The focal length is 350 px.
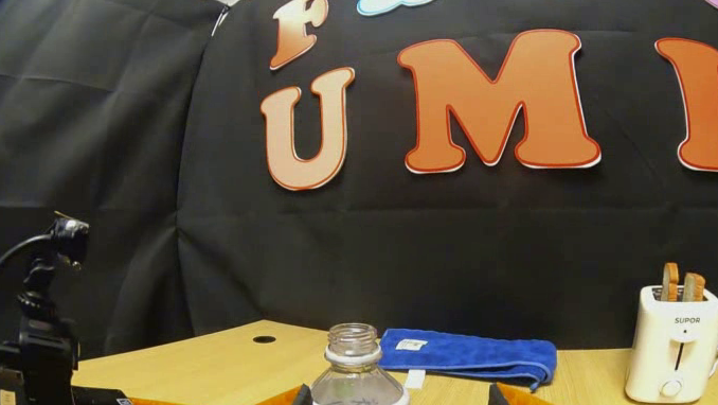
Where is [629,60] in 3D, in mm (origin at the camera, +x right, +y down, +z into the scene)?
(471, -321, 424)

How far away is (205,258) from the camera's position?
97.3 centimetres

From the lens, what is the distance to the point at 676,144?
0.376 metres

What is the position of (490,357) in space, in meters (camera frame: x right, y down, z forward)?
(0.202, 0.271, 0.451)

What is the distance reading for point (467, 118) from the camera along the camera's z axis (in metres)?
0.586

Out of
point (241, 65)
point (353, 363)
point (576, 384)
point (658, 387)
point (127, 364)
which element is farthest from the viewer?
point (241, 65)

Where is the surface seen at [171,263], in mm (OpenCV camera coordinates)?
(-611, 198, 966)

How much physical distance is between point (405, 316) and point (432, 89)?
1.700 ft

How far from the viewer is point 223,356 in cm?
58.3

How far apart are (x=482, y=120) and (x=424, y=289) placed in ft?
1.243

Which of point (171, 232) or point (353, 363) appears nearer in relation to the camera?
point (353, 363)

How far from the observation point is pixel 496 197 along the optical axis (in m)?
0.559

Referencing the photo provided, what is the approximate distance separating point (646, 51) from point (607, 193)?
1.129 ft

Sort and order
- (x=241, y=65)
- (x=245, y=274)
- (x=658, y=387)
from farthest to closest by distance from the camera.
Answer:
(x=241, y=65), (x=245, y=274), (x=658, y=387)

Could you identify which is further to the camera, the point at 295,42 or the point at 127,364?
the point at 295,42

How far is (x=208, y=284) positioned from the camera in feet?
3.157

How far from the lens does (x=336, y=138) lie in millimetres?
756

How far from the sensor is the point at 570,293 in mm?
483

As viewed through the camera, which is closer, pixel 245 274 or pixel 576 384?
pixel 576 384

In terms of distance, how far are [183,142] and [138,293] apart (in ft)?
2.044

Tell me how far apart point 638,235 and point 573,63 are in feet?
1.199

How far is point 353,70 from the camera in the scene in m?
0.762

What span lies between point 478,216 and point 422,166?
149mm
